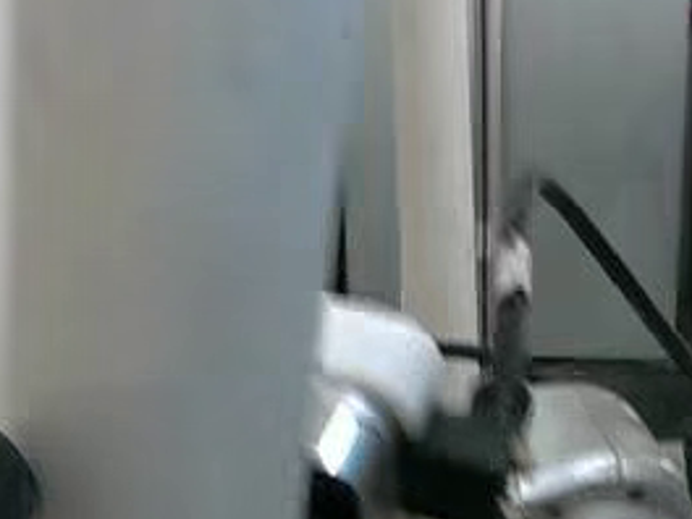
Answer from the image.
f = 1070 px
1. Work out how far the spot at (98, 53) is from the camera's viewpoint. (Unit: centimeters) Round it.
It's roughly 9 cm from the lens.
2. How far does the spot at (171, 200) lie from the point of view of this shot in centimeters? Round it.
It's roughly 9 cm from the lens.
3. Let me know whether the spot at (53, 423) is farther from the camera than 5 cm. (yes/no)
yes
4. Depth to the spot at (591, 412), please. (Unit: centimeters) Round it.
28 cm, roughly.
5. Which is nearer to us in this shot, the spot at (300, 121) or the spot at (580, 394)?
The closer one is the spot at (300, 121).
